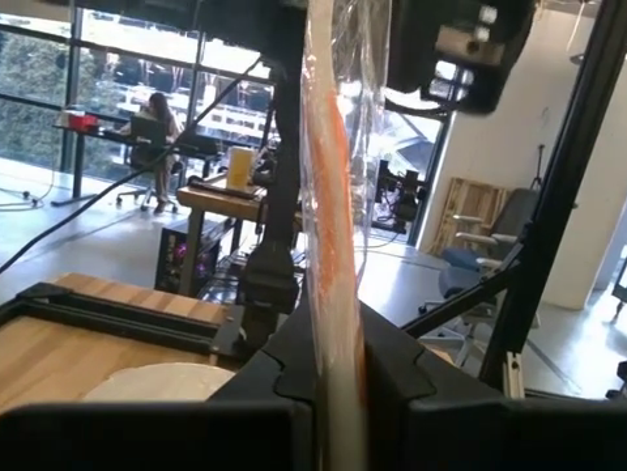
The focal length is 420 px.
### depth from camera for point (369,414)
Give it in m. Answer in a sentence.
The image puts point (369,414) at a depth of 0.07 m.

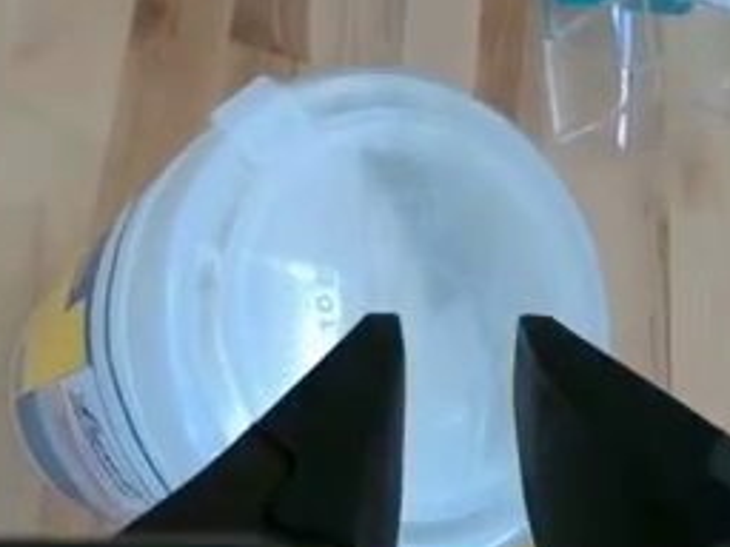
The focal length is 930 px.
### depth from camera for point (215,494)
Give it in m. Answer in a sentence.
The image puts point (215,494) at a depth of 0.07 m.

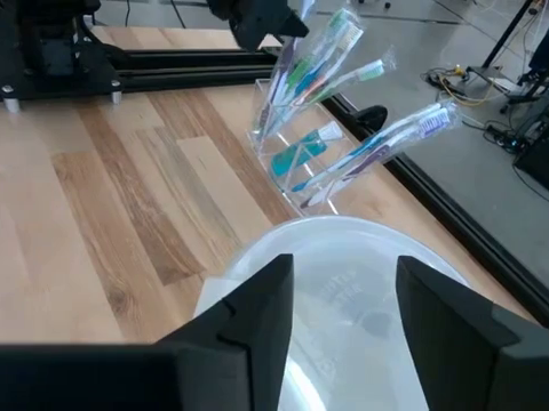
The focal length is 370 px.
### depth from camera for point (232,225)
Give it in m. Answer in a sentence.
The image puts point (232,225) at a depth of 0.40 m.

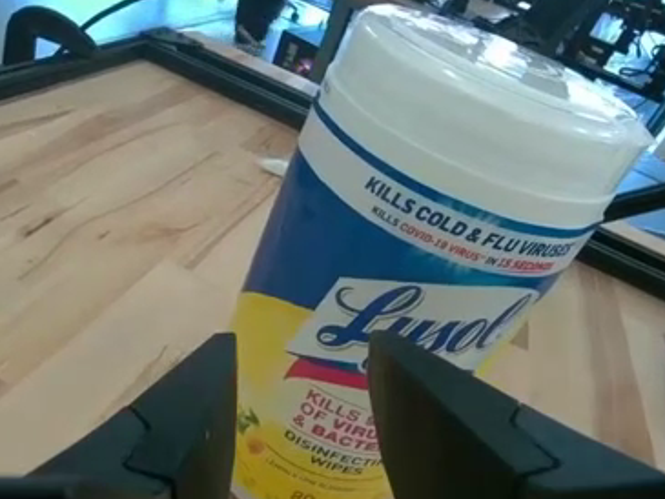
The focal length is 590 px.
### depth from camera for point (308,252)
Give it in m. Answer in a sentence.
The image puts point (308,252) at a depth of 0.21 m.

